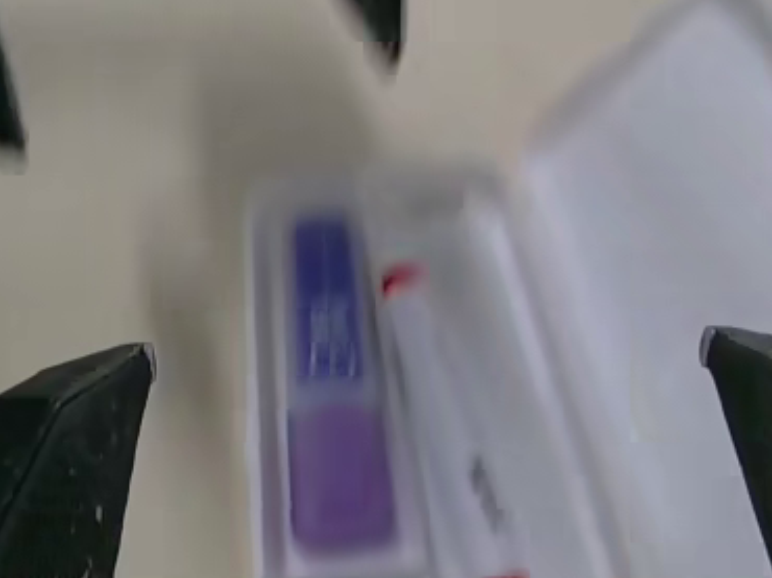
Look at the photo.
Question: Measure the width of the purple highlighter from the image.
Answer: Around 2.5 cm

